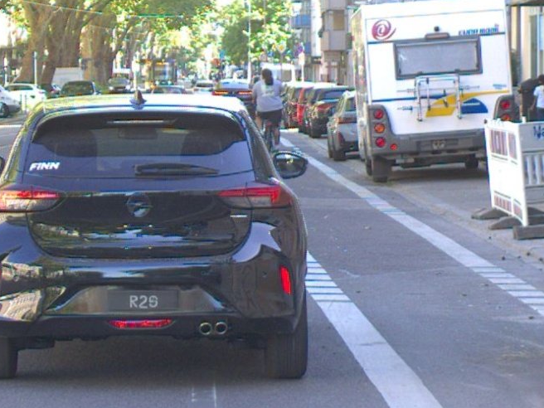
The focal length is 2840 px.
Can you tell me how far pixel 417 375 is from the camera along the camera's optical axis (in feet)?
49.3

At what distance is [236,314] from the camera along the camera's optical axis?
44.1ft

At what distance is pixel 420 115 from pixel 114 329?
30.5 m

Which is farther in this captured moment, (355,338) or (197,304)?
(355,338)

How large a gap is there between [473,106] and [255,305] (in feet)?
99.8

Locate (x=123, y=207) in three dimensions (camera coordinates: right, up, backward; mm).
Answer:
(-708, -20, -13573)

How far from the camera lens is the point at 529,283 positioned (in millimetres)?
21736

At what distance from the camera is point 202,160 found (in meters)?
13.9

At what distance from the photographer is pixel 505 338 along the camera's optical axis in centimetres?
1723

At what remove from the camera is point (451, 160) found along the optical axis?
145 feet

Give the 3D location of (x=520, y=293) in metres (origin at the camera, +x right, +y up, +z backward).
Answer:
(1.82, -0.65, -20.98)

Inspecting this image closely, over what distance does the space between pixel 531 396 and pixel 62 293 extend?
2.40 metres

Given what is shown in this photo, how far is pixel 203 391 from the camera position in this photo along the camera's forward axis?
1417 centimetres

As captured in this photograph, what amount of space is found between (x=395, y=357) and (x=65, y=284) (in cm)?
295

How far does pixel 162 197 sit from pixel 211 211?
0.25 m

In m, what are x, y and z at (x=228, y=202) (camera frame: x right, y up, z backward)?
(-0.21, 0.01, -13.84)

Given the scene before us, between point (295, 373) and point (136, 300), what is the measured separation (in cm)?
98

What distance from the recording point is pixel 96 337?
44.5 ft

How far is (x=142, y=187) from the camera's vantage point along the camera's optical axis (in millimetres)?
13599
